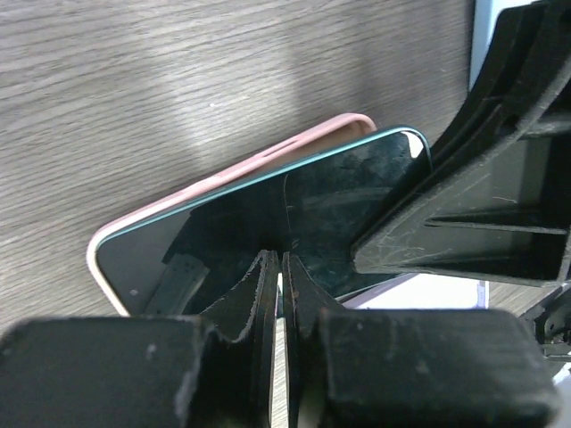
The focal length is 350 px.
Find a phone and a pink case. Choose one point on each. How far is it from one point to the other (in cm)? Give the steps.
Phone: pixel (171, 263), depth ≈ 15.2 cm
Pink case: pixel (348, 127), depth ≈ 18.5 cm
Offset in the image plane ≈ 10.7 cm
Depth offset = 18.5 - 15.2 = 3.3 cm
Straight-line distance = √(offset in the image plane² + depth offset²) = √(10.7² + 3.3²) = 11.2 cm
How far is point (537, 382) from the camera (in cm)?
3.1
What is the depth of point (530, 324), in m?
0.327
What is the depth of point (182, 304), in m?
0.161
